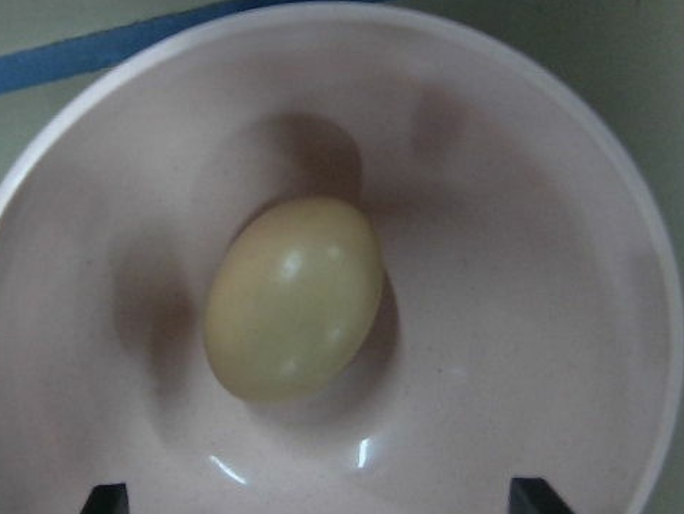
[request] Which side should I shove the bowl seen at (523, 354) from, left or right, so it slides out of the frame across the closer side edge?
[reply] Left
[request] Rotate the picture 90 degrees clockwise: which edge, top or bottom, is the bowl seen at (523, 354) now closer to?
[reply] Bottom
